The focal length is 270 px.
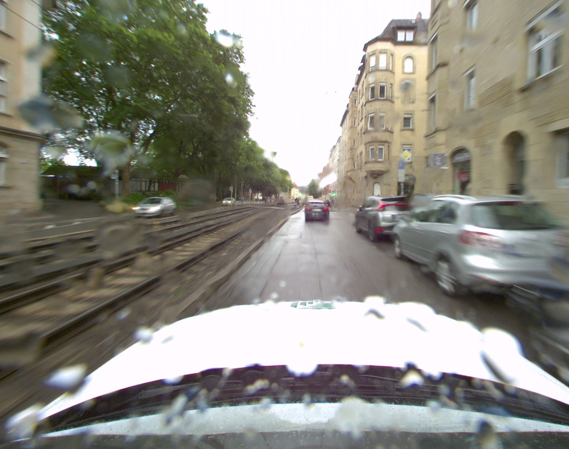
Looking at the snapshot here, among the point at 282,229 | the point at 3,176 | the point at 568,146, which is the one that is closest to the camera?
the point at 568,146

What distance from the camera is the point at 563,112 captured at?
21.0 ft

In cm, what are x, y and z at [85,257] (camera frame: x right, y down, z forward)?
(-444, 71, 678)

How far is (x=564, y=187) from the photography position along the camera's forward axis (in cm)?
680

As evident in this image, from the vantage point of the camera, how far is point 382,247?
9.01 meters

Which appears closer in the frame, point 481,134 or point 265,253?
point 265,253

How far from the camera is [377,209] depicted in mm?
9131

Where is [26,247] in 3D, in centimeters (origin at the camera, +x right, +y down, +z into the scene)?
(-712, 57, 851)

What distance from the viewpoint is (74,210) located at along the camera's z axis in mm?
22272

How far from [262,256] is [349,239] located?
4057 millimetres

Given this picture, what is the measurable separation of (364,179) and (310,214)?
1982 cm

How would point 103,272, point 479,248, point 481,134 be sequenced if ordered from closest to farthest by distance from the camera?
1. point 479,248
2. point 103,272
3. point 481,134

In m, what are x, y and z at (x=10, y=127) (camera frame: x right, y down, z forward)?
(-14.64, -5.23, 15.87)

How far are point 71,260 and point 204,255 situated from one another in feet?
8.81

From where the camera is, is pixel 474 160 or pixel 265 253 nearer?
pixel 265 253

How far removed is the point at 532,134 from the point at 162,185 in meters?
51.6

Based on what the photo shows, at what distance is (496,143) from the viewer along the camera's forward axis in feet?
29.8

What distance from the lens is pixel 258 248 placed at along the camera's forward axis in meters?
8.37

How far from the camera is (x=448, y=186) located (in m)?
12.9

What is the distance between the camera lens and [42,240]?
9379 millimetres

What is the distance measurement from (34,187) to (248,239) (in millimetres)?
15269

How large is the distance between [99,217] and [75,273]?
15454mm

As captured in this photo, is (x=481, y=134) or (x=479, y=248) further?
(x=481, y=134)
